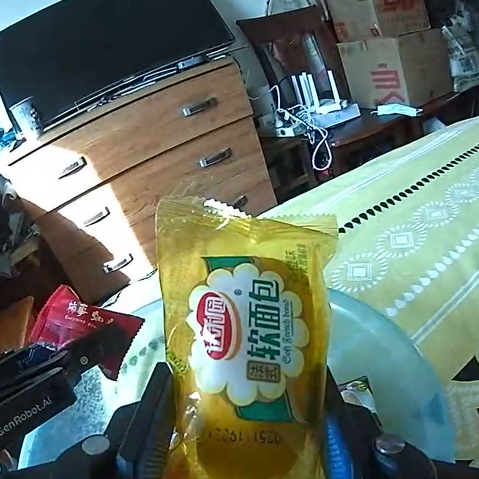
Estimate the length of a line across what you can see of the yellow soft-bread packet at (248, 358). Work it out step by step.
Physical span ≈ 4.6 cm
Edges: (167, 358), (325, 358)
Apparent span = 325 − 167 = 158 px
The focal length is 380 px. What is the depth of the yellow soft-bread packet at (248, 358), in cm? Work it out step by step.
Distance from the camera = focal length × physical span ÷ apparent span = 380 × 4.6 ÷ 158 = 11.1 cm
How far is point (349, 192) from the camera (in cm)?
68.3
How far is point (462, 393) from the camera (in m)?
0.336
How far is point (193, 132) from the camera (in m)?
1.089
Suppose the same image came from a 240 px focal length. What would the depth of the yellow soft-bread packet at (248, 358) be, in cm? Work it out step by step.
Distance from the camera = focal length × physical span ÷ apparent span = 240 × 4.6 ÷ 158 = 7.0 cm
